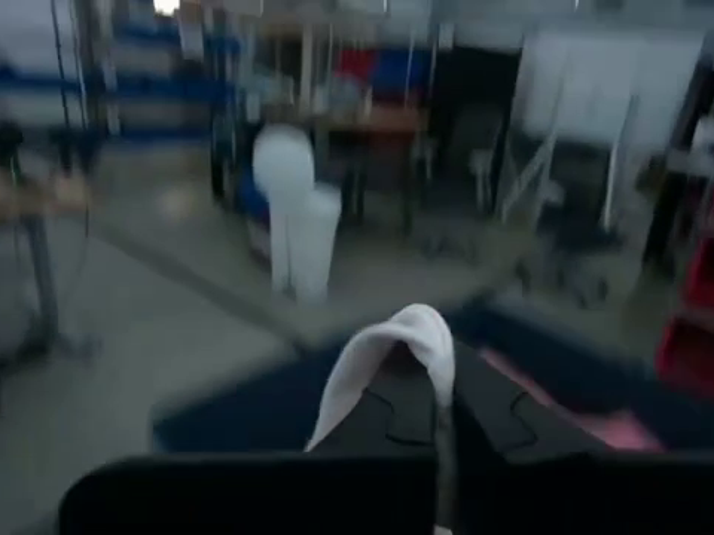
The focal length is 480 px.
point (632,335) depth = 2.74 meters
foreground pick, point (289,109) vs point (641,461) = Point (641,461)
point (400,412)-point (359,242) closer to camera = Point (400,412)
